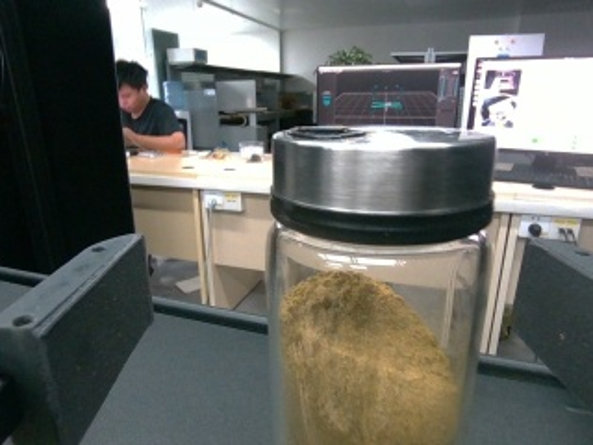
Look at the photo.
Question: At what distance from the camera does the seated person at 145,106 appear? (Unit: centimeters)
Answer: 217.5 centimeters, roughly.

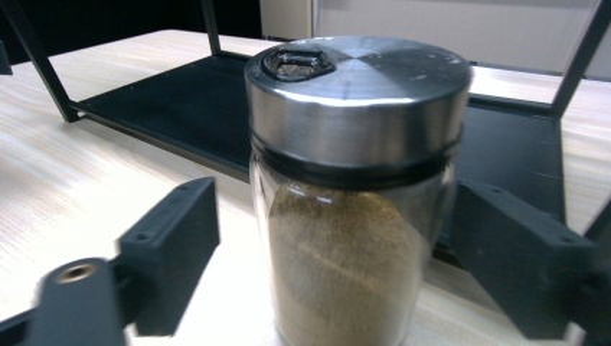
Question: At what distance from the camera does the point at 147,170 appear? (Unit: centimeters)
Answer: 19.6 centimeters, roughly.

